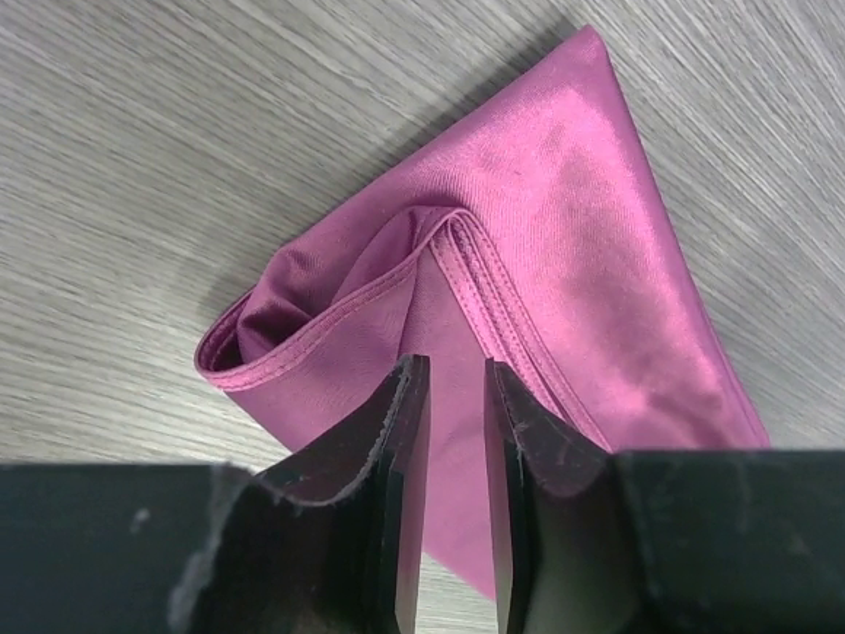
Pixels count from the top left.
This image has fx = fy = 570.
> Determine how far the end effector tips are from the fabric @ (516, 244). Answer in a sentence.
The separation between the fingertips and the fabric measures 6.5 centimetres.
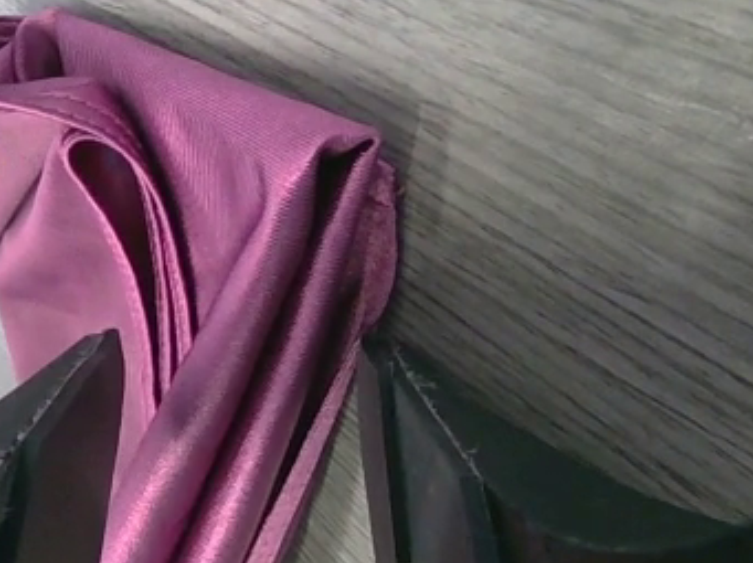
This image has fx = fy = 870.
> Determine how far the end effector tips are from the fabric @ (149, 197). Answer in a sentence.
The separation between the fingertips and the fabric measures 4.0 centimetres.
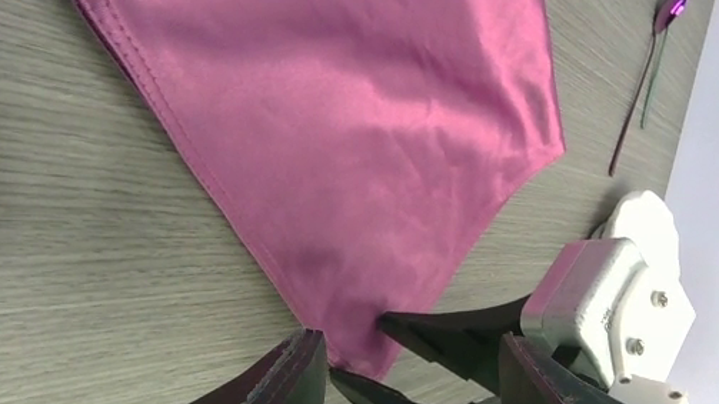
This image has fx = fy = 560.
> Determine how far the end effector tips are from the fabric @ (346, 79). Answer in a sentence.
The separation between the fingertips and the fabric @ (346, 79) measures 15.3 centimetres.
